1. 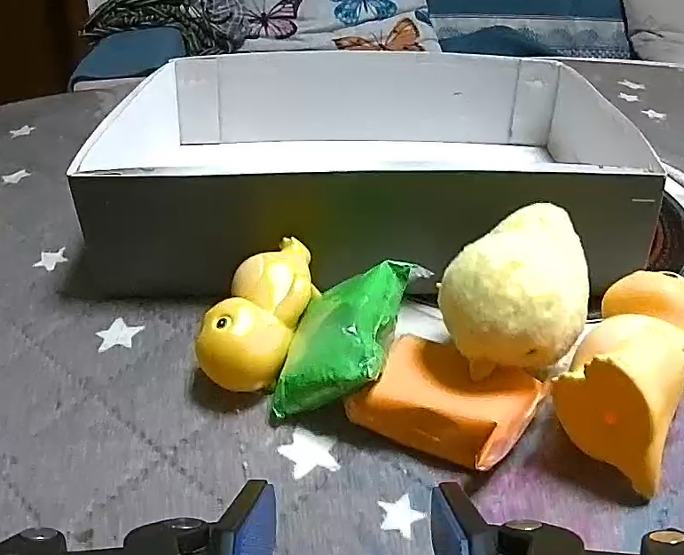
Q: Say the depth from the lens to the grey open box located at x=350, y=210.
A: Approx. 29.4 cm.
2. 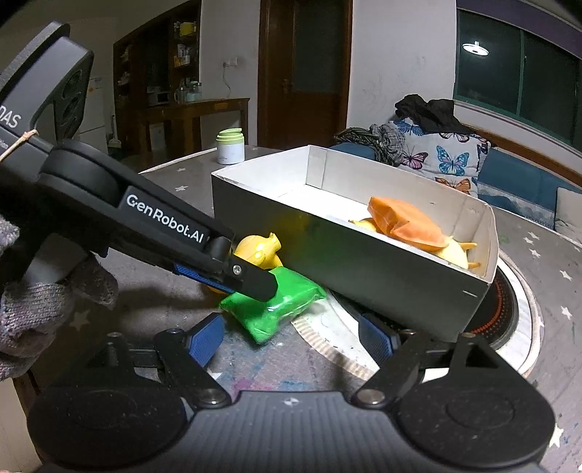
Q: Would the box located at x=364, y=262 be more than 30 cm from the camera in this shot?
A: No.
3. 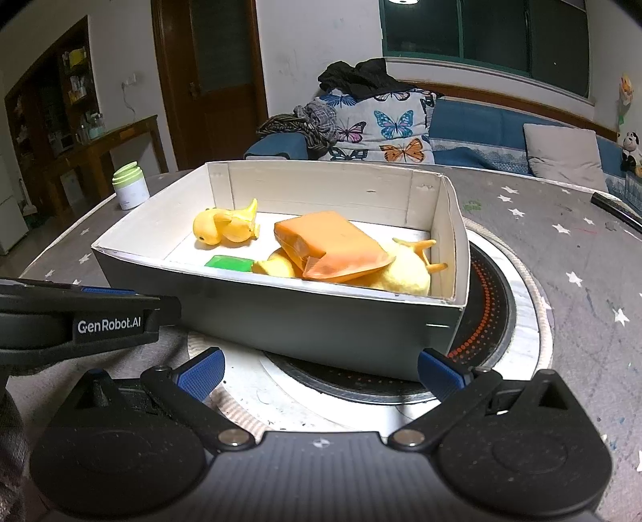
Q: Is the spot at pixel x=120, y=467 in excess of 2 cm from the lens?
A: Yes.
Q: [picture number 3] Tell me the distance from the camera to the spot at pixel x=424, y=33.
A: Approx. 172.8 cm.
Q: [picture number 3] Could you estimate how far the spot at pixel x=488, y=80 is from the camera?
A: Approx. 168.7 cm.
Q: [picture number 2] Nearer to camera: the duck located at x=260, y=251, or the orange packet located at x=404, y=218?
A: The orange packet.
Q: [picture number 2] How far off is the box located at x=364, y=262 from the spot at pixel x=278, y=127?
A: Approx. 255.1 cm.
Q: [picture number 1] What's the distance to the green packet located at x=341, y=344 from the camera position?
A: Approx. 24.5 cm.
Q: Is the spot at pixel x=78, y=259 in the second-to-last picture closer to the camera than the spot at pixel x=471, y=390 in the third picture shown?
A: No.
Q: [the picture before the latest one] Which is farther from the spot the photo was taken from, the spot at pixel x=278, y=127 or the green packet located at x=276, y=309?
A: The spot at pixel x=278, y=127.
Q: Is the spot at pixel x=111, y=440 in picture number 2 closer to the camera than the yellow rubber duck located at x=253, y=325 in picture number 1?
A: Yes.
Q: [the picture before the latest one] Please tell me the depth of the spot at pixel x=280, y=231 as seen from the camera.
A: Approx. 24.3 cm.
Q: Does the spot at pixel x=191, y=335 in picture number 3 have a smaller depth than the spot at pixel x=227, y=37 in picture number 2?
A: Yes.
